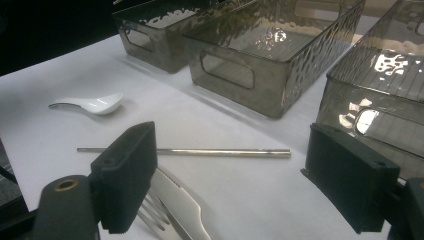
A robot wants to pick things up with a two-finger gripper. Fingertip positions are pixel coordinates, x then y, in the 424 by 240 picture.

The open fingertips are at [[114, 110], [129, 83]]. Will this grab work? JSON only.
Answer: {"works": false, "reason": "finger_hits_object"}

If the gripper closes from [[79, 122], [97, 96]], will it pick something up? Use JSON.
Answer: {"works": true}

